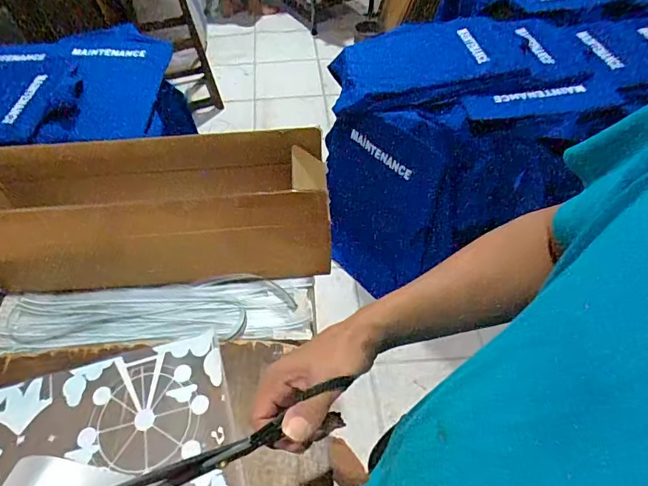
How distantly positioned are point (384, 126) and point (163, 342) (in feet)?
3.596

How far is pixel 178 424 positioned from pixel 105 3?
2284mm

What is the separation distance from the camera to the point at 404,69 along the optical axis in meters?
1.552

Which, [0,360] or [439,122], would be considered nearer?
[0,360]

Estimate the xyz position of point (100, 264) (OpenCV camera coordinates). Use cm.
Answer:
(-40.3, 3.7, 78.5)

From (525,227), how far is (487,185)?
1.129 metres

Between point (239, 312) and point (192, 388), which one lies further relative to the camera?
point (239, 312)

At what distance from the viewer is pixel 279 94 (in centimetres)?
259.2

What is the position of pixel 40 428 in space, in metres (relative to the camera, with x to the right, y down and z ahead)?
(-0.424, 0.276, 0.664)

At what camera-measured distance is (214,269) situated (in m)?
0.802

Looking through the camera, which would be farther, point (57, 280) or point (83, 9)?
point (83, 9)

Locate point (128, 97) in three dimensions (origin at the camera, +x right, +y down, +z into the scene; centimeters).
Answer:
(-75.6, -56.4, 165.7)

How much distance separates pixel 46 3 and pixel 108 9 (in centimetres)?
34.8

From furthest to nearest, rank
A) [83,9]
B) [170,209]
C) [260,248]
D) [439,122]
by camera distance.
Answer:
[83,9] → [439,122] → [260,248] → [170,209]

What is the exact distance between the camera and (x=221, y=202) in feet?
2.178

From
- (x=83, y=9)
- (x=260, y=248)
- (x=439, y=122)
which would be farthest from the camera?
(x=83, y=9)

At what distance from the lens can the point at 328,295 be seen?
5.814 feet

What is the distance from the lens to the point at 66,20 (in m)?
2.271

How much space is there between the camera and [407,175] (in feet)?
5.034

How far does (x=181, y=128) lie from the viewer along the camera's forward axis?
5.760 ft

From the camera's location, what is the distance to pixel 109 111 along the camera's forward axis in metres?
1.641

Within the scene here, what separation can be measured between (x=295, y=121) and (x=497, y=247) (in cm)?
246.5

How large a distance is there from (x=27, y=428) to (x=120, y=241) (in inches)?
12.03
